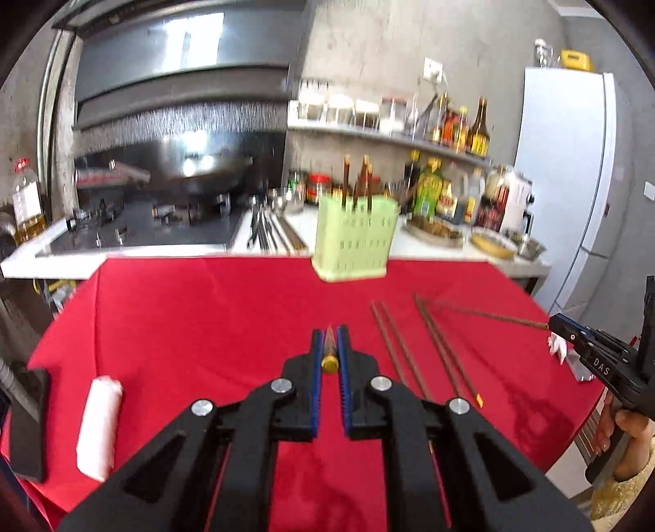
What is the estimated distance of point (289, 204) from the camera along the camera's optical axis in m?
0.754

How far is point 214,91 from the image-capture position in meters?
0.607

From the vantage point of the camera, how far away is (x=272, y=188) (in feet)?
2.840

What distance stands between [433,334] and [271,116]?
813 mm

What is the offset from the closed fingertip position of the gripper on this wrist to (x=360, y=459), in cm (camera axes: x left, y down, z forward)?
(-3.2, 13.9, 6.1)

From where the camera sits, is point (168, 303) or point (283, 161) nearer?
point (168, 303)

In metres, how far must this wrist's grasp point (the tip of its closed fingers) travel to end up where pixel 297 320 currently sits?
0.233

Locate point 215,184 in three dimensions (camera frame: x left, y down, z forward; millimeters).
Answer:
(276, -225, 553)

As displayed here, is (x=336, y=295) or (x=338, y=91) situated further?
(x=338, y=91)

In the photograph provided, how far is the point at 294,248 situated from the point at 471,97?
3.327ft

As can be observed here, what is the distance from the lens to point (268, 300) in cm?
38.9

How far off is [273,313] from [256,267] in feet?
0.456

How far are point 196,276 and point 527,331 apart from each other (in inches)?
25.37

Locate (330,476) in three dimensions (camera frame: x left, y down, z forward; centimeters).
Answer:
(-0.3, 18.0, 17.5)

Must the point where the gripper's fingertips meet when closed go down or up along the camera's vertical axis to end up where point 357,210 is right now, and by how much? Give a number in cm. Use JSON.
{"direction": "up", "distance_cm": 14.4}

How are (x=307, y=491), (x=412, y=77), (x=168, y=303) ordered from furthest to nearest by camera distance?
1. (x=412, y=77)
2. (x=168, y=303)
3. (x=307, y=491)

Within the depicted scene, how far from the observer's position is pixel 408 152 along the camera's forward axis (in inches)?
34.10

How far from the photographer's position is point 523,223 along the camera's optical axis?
84.6 cm

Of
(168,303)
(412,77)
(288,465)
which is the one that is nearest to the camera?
(288,465)

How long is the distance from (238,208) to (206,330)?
21.29 inches

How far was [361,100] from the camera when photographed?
0.742 m

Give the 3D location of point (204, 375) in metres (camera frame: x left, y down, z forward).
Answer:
(0.141, 0.114, 0.250)

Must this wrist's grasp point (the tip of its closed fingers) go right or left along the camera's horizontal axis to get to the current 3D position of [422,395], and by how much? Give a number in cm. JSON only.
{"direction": "right", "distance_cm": 11.3}

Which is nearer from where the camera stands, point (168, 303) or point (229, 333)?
point (229, 333)

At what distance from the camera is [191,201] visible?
57.2cm

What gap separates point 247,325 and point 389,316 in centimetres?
21.4

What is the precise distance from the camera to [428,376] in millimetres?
288
